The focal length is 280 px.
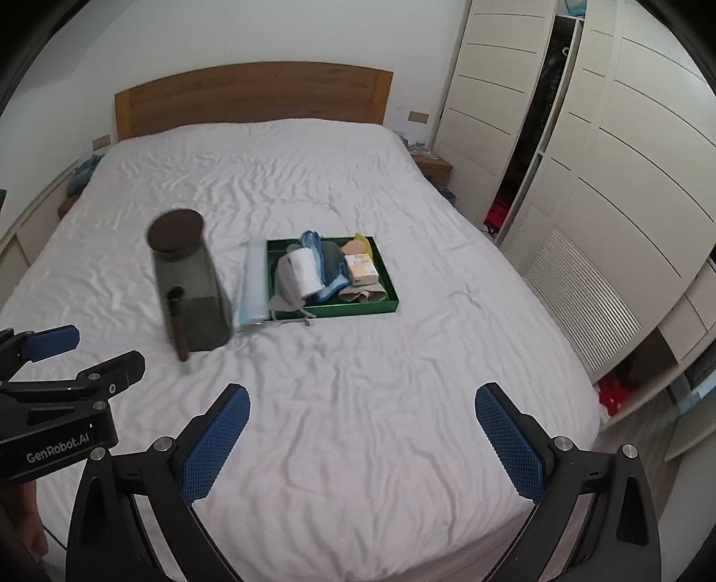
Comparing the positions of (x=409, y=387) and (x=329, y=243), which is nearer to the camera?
(x=409, y=387)

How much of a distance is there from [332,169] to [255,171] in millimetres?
305

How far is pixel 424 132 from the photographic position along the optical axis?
1786mm

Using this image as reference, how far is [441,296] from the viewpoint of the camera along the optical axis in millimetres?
621

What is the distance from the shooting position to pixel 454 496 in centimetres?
34.4

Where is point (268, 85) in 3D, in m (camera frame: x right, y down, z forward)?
(-0.560, -1.316, 1.214)

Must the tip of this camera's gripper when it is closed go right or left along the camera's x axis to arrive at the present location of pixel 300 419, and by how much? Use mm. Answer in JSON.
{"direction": "left", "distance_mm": 93}

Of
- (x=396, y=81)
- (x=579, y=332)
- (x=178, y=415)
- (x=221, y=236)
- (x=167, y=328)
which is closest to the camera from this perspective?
(x=178, y=415)

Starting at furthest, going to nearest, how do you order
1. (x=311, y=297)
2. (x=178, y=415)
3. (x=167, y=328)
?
(x=311, y=297)
(x=167, y=328)
(x=178, y=415)

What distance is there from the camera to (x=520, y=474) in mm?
68

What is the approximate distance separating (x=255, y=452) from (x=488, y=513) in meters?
0.386

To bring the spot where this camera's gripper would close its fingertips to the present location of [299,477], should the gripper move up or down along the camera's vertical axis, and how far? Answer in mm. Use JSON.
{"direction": "down", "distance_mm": 209}

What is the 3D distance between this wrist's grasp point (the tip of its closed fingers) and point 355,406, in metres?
0.320

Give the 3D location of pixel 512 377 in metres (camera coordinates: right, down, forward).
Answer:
(0.314, 0.150, 0.507)

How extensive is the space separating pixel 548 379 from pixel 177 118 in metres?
2.148

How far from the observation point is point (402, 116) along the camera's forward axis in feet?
5.424

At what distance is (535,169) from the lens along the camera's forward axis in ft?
3.974

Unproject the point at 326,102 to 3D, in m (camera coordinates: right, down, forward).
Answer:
(-0.224, -1.276, 1.405)

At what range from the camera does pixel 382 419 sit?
41.6 centimetres

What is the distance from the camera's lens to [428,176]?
172.6cm

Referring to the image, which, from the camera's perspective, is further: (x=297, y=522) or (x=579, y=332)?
(x=579, y=332)

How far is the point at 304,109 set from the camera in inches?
55.27

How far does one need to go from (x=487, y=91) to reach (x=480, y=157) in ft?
1.571

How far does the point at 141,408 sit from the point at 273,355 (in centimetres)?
26.3

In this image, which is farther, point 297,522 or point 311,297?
point 311,297

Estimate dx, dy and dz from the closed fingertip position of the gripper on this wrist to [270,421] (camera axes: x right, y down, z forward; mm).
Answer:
(-139, 140, 252)

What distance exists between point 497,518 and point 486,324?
41.7 centimetres
